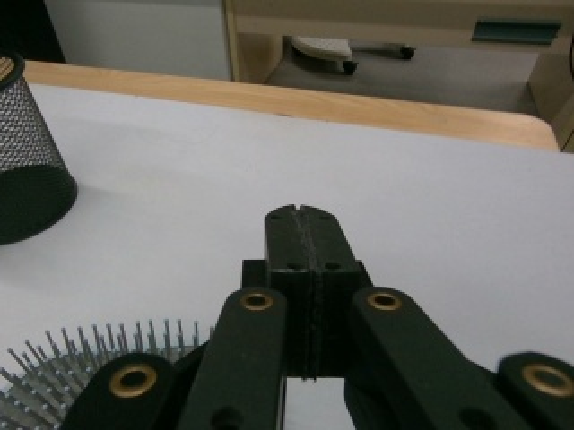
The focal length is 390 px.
Q: How far away does the spot at pixel column 495, row 246 sit from the point where this was shot?
A: around 24.2 centimeters
Q: i need the depth for the spot at pixel column 560, row 208
A: around 26.6 centimeters
Q: In this picture, how far from the camera is the spot at pixel column 512, row 264?
A: around 23.2 centimeters
Q: What is the true 3D distance from the spot at pixel column 512, row 310 to the spot at pixel column 512, row 264?
A: around 3.4 centimeters
